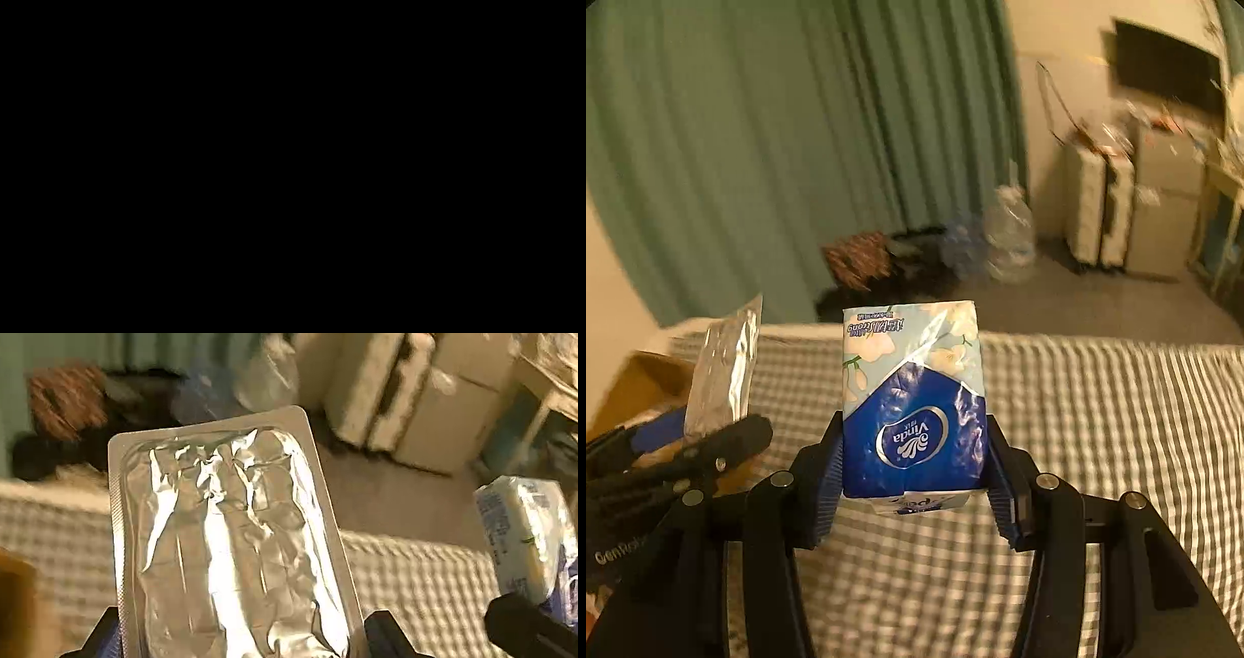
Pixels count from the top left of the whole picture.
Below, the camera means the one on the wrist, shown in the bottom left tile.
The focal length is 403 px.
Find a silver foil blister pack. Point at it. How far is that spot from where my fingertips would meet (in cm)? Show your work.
Where the fingertips would meet: pixel (248, 617), depth ≈ 13.1 cm
Silver foil blister pack: pixel (232, 568), depth ≈ 11.2 cm
Forward = object depth - fingertip depth = 11.2 - 13.1 = -1.9 cm
Right of the fingertips ≈ -0.5 cm
Down from the fingertips ≈ -1.9 cm
Total distance = sqrt(forward^2 + right^2 + down^2) = sqrt((-1.9)^2 + (-0.5)^2 + (-1.9)^2) = 2.7 cm
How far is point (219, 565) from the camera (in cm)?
11.2
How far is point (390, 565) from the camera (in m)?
0.456
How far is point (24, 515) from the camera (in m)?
0.394
